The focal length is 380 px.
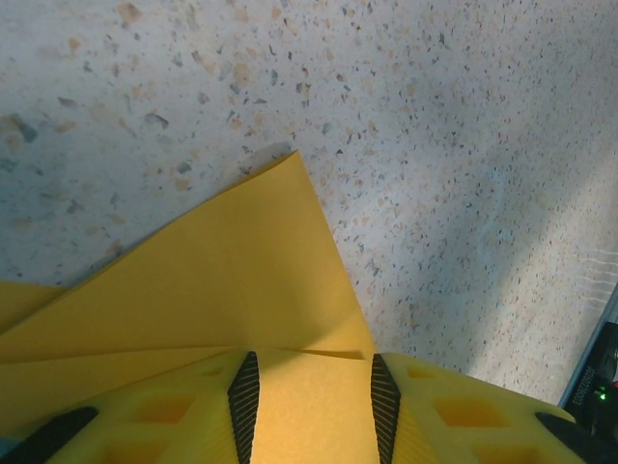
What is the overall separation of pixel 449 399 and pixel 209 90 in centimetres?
7.9

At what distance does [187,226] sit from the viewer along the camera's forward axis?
81mm

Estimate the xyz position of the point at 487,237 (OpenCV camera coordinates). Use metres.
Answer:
(0.085, 0.003, 0.179)

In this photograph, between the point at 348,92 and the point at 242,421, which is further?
the point at 348,92

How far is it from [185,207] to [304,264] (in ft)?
0.123

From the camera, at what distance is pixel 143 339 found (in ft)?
0.251

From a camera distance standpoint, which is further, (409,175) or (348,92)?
(409,175)

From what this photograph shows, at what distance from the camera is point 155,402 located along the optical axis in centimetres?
6.8

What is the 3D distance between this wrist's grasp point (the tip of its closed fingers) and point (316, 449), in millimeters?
39

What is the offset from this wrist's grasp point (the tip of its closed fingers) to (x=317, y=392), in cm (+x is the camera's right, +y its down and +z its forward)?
(0.1, 1.4, 1.9)

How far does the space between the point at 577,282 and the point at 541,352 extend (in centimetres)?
8.1

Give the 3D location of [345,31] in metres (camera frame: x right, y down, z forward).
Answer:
(0.010, -0.056, 0.105)

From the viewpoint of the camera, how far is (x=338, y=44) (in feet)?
0.340

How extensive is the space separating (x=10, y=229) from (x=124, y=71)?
0.112 feet

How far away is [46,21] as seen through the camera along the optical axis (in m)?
0.061

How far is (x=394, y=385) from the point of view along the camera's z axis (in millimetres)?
71

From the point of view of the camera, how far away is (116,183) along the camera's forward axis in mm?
71

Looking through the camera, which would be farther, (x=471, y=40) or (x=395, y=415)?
(x=471, y=40)

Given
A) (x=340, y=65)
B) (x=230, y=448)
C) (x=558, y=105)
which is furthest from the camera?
(x=558, y=105)

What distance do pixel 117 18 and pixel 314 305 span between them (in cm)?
8.1

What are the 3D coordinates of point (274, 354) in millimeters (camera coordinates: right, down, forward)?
(-9, 33, 100)

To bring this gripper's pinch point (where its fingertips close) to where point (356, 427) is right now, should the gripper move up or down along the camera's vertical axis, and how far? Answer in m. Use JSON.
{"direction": "down", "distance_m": 0.031}

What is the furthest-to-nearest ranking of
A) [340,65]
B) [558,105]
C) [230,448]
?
[558,105], [340,65], [230,448]

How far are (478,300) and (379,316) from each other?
7.7cm

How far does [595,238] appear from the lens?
31.9 cm

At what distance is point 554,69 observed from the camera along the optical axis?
0.213 meters

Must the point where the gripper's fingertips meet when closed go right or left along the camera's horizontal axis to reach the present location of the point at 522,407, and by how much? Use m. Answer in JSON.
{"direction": "right", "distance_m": 0.035}
